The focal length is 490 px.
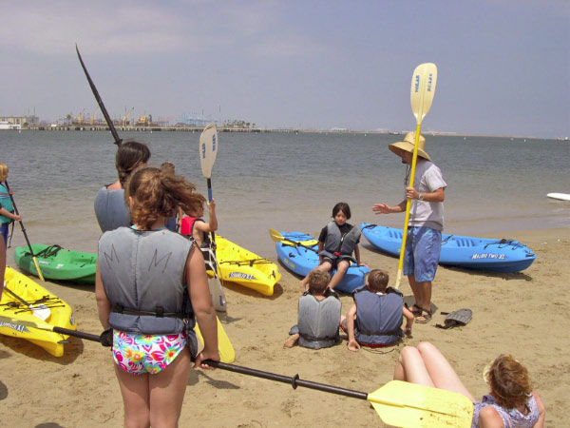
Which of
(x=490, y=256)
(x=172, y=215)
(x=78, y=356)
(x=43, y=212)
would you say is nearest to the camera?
(x=172, y=215)

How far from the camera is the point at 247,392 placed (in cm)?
378

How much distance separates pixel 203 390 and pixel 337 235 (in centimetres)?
293

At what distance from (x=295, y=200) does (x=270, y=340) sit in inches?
447

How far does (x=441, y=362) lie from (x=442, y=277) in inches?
171

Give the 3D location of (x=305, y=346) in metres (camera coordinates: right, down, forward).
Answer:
(0.19, 1.23, 4.59)

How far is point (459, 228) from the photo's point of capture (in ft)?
38.8

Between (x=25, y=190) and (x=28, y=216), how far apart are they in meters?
5.32

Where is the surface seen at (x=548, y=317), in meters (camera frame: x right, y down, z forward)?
(2.89, 1.13, 5.41)

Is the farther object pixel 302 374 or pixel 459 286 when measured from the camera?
pixel 459 286

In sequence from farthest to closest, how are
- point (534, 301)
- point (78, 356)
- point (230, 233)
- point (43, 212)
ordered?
point (43, 212) > point (230, 233) > point (534, 301) > point (78, 356)

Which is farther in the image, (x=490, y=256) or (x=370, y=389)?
(x=490, y=256)

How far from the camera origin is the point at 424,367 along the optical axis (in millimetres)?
3107

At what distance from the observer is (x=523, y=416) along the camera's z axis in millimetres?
2445

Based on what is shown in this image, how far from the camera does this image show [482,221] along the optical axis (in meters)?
13.0

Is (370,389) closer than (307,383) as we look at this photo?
No

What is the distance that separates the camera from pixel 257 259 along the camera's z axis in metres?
6.92

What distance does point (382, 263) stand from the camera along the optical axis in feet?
27.3

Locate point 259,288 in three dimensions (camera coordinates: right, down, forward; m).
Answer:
(-0.32, 0.96, 6.35)

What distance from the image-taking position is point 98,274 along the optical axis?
209 cm

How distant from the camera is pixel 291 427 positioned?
3309 millimetres

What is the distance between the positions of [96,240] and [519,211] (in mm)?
11954

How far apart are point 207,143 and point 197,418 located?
2.86 meters
